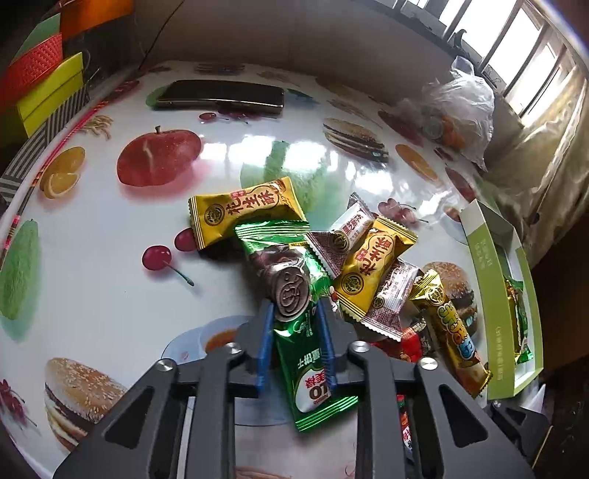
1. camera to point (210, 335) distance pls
About 4.5 inches.
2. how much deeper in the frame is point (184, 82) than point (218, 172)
About 2.2 inches.
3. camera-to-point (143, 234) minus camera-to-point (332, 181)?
About -2.7 inches.
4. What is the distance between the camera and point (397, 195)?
About 8.7 inches.
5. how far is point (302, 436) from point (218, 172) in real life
About 7.8 inches.
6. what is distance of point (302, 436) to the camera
About 3.9 inches.
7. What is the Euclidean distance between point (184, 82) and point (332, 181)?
About 10.1 inches.
